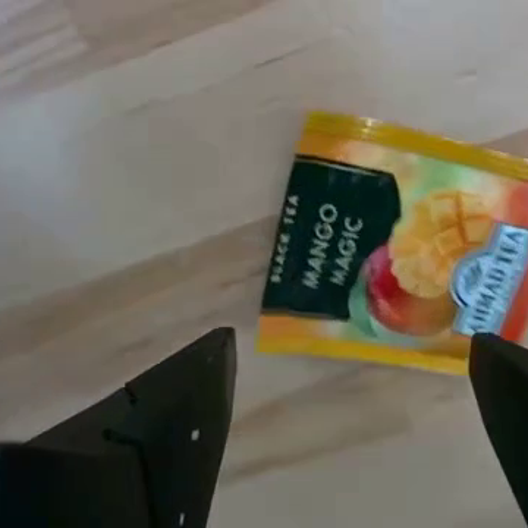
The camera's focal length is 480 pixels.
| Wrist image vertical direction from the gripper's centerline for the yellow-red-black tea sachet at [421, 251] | up |
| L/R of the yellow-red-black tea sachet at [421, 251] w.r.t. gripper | right |
